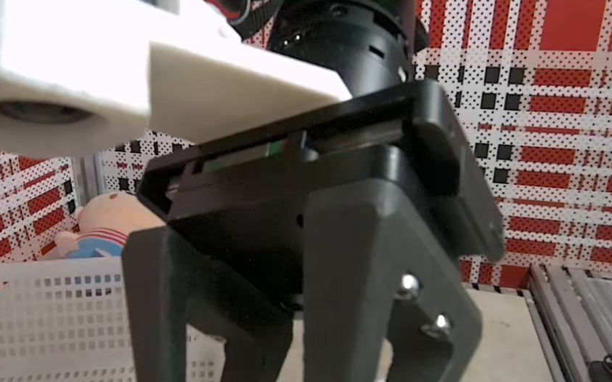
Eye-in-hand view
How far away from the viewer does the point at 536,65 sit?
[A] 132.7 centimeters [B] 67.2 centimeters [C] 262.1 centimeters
[B] 67.2 centimeters
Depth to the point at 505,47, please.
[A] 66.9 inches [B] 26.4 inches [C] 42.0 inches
[B] 26.4 inches
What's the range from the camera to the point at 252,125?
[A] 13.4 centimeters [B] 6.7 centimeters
[A] 13.4 centimeters
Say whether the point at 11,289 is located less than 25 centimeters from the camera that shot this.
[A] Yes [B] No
[B] No
